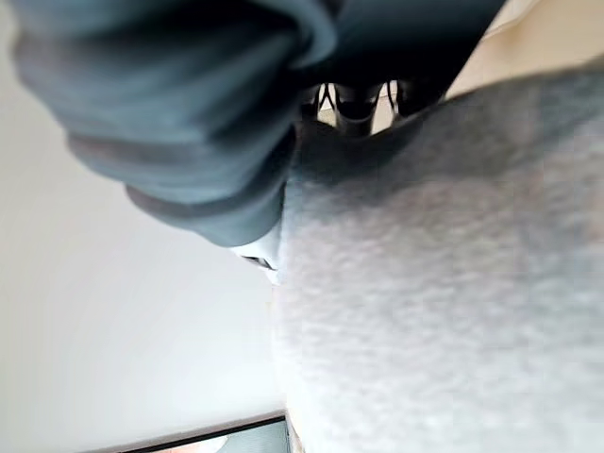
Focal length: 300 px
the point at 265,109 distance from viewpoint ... 0.060 meters
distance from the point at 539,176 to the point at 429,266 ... 0.030 meters
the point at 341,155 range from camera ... 0.094 meters
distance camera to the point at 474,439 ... 0.068 meters
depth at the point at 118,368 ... 0.874 meters
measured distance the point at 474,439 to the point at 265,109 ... 0.086 meters
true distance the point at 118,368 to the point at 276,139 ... 1.019 meters
